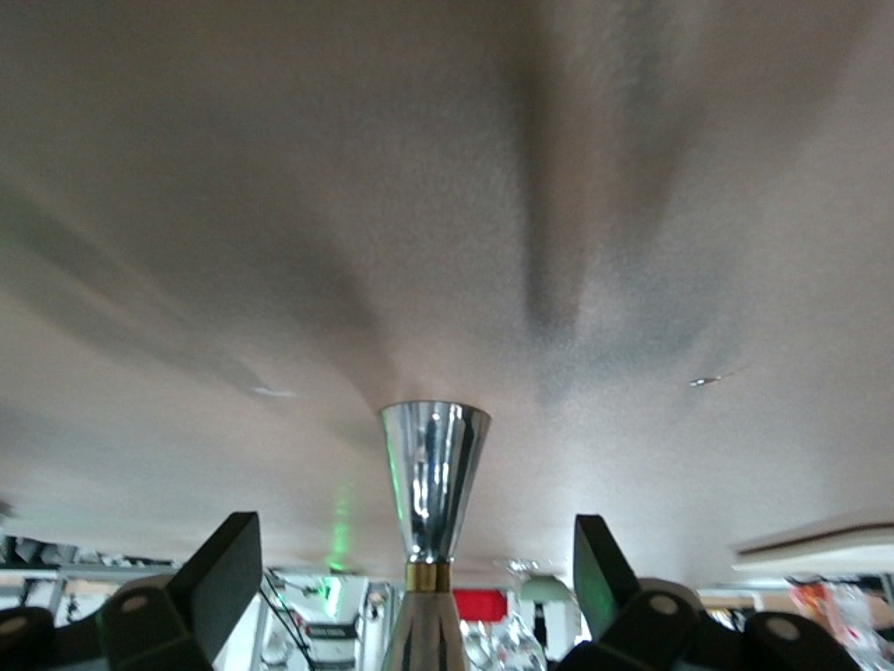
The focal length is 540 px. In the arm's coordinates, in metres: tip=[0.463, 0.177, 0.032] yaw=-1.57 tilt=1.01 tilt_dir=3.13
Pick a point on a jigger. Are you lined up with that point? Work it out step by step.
Jigger: at (433, 436)
Going straight down, the gripper lands at: (419, 484)
Error right in the image ≈ 0.005 m
Error up in the image ≈ 0.005 m
Image right, in the arm's axes = (cos(yaw), sin(yaw)) = (cos(-1.57), sin(-1.57)) = (0.001, -1.000)
Image up, in the arm's axes = (-sin(yaw), cos(yaw)) = (1.000, 0.001)
Move = error right × image right + error up × image up = 0.005 × (0.001, -1.000) + 0.005 × (1.000, 0.001) = (0.005, -0.005) m
Target = tip + move = (0.463, 0.177) + (0.005, -0.005) = (0.468, 0.172) m
Distance to move = √(0.005² + (-0.005)²) = 0.007 m
Lined up (within 0.02 m)? 0.007 < 0.02, so yes
